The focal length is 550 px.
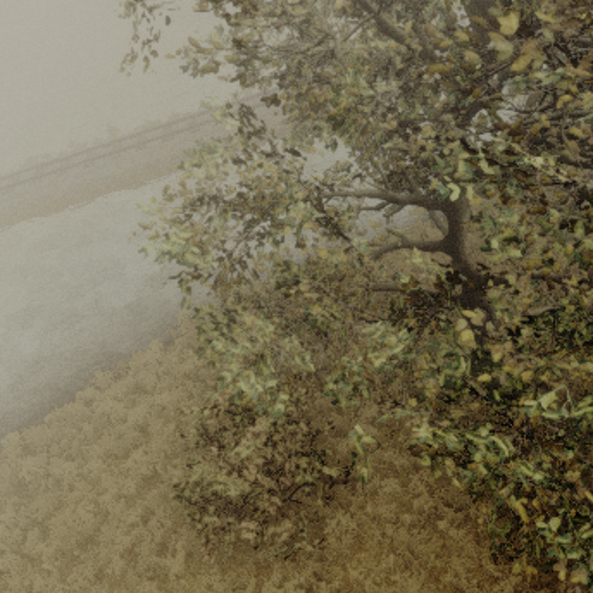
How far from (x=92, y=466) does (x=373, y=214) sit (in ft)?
38.9

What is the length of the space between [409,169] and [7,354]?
587 inches

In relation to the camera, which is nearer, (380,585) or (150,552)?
(380,585)

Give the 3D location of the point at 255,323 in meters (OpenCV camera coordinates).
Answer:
(-0.76, 0.42, 9.89)

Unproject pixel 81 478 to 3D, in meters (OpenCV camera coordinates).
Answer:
(-5.18, 4.26, 13.39)

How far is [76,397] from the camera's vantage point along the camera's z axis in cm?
1521

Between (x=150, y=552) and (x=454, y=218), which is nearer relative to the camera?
(x=454, y=218)

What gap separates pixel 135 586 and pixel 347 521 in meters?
4.15

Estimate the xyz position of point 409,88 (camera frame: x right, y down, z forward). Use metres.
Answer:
(1.76, -3.31, 8.54)

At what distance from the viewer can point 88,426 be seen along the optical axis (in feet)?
45.7

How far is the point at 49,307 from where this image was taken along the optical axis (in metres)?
19.4

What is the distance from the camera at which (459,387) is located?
25.7ft

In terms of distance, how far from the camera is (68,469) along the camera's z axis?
13027mm

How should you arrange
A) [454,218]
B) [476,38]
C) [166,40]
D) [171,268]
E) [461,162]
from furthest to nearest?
[166,40] → [171,268] → [454,218] → [476,38] → [461,162]

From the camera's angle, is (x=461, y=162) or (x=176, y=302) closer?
(x=461, y=162)

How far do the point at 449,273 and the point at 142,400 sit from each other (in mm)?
10058

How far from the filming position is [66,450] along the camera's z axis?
46.3 feet

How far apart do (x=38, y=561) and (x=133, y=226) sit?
541 inches

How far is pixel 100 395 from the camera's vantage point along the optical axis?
1485cm

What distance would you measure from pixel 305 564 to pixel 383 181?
284 inches

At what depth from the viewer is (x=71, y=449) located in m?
13.6

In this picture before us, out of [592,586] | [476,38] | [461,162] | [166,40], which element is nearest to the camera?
[461,162]
